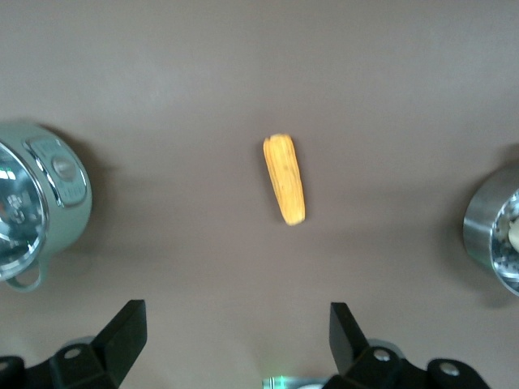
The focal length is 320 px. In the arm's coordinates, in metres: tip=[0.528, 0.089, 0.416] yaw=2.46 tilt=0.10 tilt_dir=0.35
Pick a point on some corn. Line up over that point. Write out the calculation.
Corn: at (278, 146)
Spot straight below the gripper: (265, 182)
Gap right in the picture ≈ 0.023 m
Gap up in the picture ≈ 0.067 m
Picture right, in the arm's axes = (cos(yaw), sin(yaw)) = (cos(2.46), sin(2.46)) = (-0.777, 0.630)
Picture up, in the arm's axes = (-sin(yaw), cos(yaw)) = (-0.630, -0.777)
Move = gap right · picture right + gap up · picture up = 0.023 · (-0.777, 0.630) + 0.067 · (-0.630, -0.777) = (-0.060, -0.038) m
Target = tip + move = (0.528, 0.089) + (-0.060, -0.038) = (0.468, 0.051) m
Distance to move = √((-0.060)² + (-0.038)²) = 0.071 m
Lined up before moving (within 0.02 m)? 0.071 ≥ 0.02, so no
